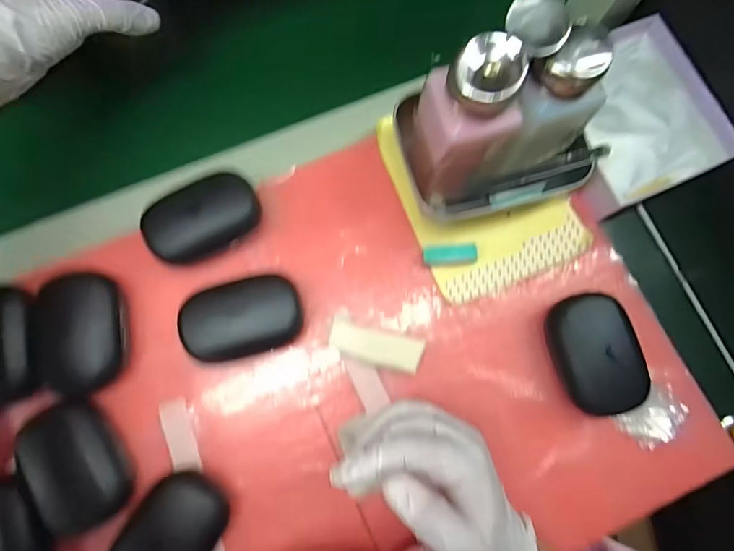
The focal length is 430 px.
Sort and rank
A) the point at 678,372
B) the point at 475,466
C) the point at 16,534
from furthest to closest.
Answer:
1. the point at 678,372
2. the point at 16,534
3. the point at 475,466

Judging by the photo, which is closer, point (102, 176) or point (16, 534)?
point (16, 534)

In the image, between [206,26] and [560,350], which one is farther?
[206,26]

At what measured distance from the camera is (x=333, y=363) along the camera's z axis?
1.058ft

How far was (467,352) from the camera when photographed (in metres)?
0.33

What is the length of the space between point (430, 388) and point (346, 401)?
0.06 metres

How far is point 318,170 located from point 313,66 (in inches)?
8.81

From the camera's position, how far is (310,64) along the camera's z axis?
19.86 inches

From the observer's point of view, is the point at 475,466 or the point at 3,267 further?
the point at 3,267

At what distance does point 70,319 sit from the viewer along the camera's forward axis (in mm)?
304

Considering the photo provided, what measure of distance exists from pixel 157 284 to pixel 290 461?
0.16 metres

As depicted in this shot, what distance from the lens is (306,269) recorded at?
1.111 feet

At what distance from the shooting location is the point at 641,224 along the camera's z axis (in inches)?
14.20

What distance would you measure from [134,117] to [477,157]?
33.3cm

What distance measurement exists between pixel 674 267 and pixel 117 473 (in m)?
0.44

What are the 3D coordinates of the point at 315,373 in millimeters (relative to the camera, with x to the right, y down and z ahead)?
(-38, 73, 321)

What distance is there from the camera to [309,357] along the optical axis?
1.058ft

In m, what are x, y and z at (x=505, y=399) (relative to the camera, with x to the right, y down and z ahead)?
(0.102, 0.092, 0.320)

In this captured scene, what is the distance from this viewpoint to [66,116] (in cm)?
36.5

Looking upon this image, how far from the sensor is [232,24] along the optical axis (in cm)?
44.6

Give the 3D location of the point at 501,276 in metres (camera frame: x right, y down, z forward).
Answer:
(0.104, 0.001, 0.334)

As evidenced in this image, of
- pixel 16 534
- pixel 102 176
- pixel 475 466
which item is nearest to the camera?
pixel 475 466

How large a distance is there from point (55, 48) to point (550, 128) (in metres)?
0.32
